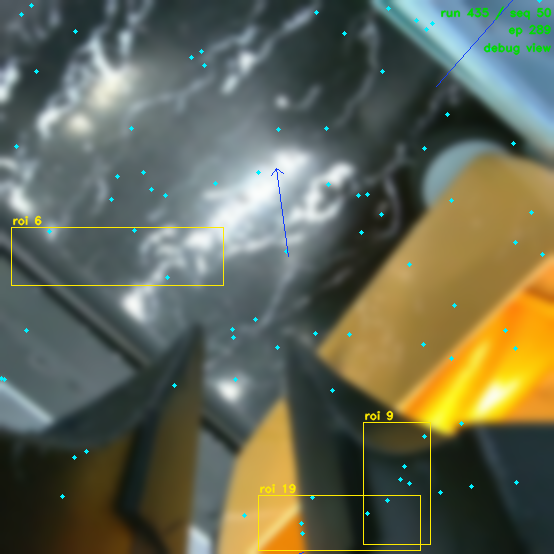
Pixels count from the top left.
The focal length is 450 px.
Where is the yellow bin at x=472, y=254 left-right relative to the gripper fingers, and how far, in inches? 2.9 inches to the right
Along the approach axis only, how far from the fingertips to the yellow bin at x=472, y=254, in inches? approximately 0.6 inches
